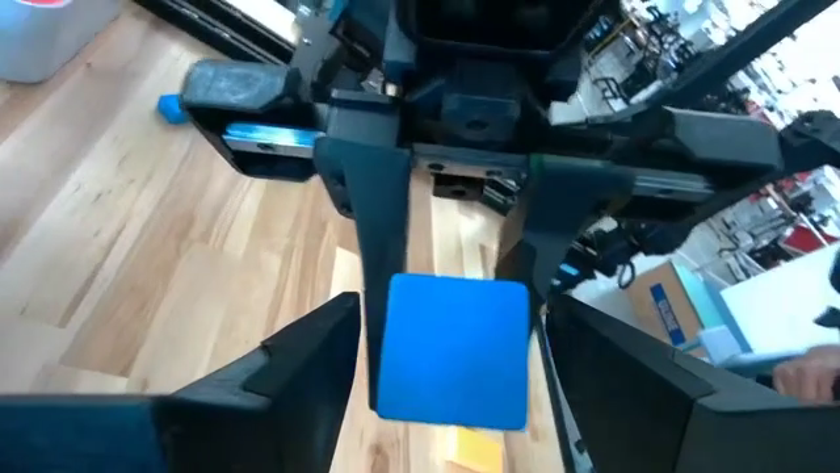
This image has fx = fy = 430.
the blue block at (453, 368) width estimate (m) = 0.030
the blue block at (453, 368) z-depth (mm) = 88
